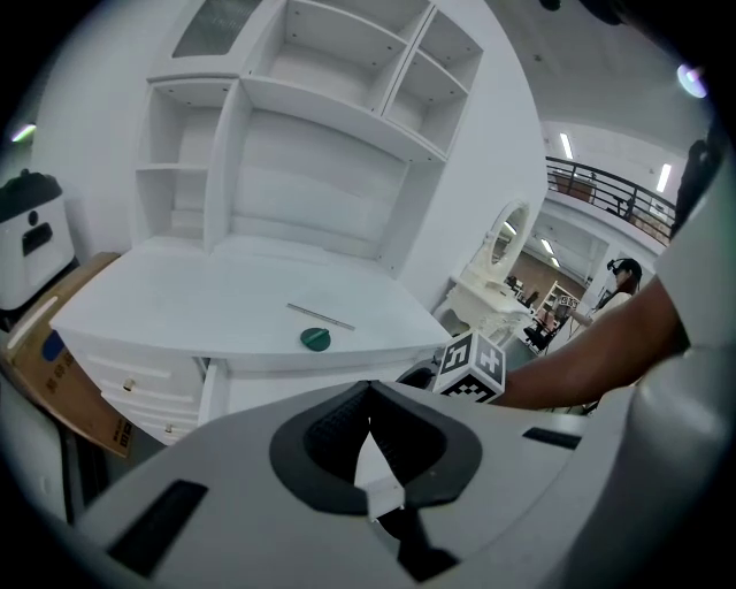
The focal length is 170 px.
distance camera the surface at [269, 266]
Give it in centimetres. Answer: 47.2
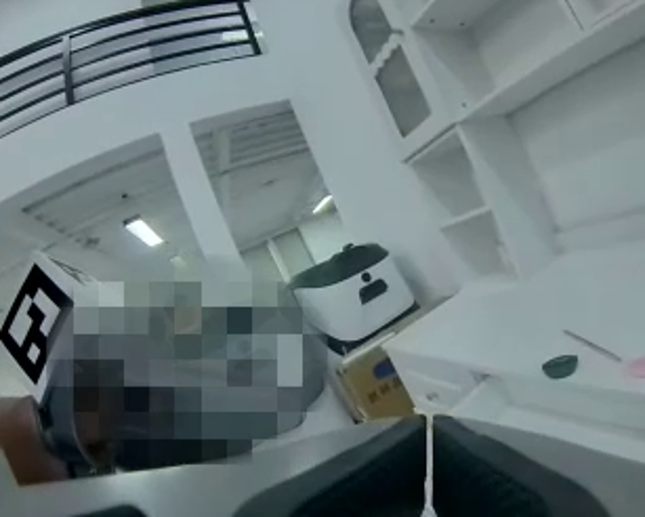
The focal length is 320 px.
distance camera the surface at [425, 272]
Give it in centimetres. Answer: 164.4
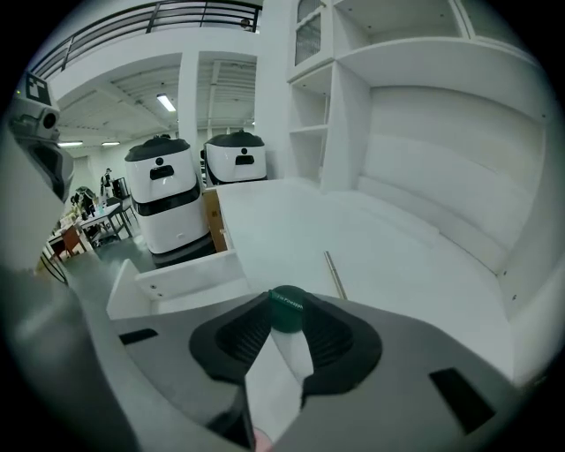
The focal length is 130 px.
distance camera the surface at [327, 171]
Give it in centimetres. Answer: 46.5
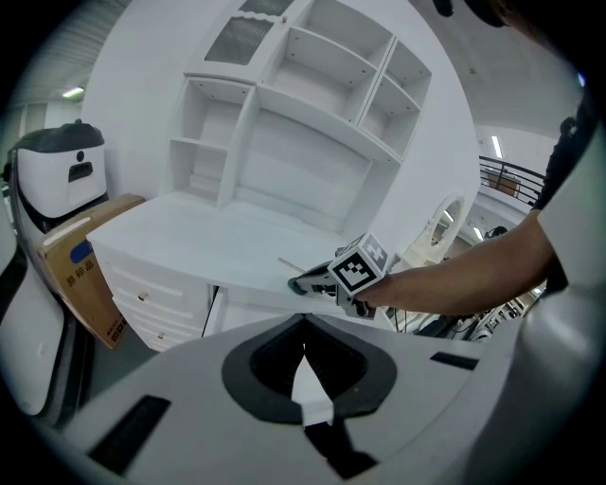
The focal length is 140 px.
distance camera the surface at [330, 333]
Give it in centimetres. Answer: 6.9
